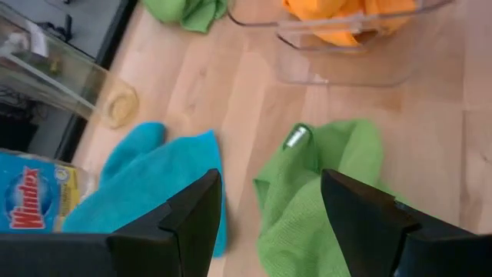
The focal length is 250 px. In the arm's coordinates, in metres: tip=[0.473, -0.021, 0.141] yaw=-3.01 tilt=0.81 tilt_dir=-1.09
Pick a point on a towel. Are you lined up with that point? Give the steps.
Towel: at (151, 169)
Going straight down, the gripper lands at: (294, 204)
Gap right in the image ≈ -0.164 m
Gap up in the image ≈ 0.053 m
Image right, in the arm's axes = (cos(yaw), sin(yaw)) = (cos(-3.01), sin(-3.01)) = (-0.991, -0.131)
Image up, in the arm's axes = (-sin(yaw), cos(yaw)) = (0.131, -0.991)
Move = gap right × image right + gap up × image up = -0.164 × (-0.991, -0.131) + 0.053 × (0.131, -0.991) = (0.169, -0.031) m
New position = tip + move = (0.473, -0.021) + (0.169, -0.031) = (0.642, -0.052) m
Length of the move = √(0.169² + (-0.031)²) = 0.172 m
Lined up (within 0.02 m)? 0.172 ≥ 0.02, so no
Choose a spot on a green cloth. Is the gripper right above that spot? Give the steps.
Green cloth: at (195, 12)
Going straight down, the gripper lands at: (294, 204)
Gap right in the image ≈ -0.141 m
Gap up in the image ≈ 0.302 m
Image right, in the arm's axes = (cos(yaw), sin(yaw)) = (cos(-3.01), sin(-3.01)) = (-0.991, -0.131)
Image up, in the arm's axes = (-sin(yaw), cos(yaw)) = (0.131, -0.991)
Move = gap right × image right + gap up × image up = -0.141 × (-0.991, -0.131) + 0.302 × (0.131, -0.991) = (0.179, -0.281) m
New position = tip + move = (0.473, -0.021) + (0.179, -0.281) = (0.652, -0.302) m
Length of the move = √(0.179² + (-0.281)²) = 0.333 m
Lined up (within 0.02 m)? 0.333 ≥ 0.02, so no
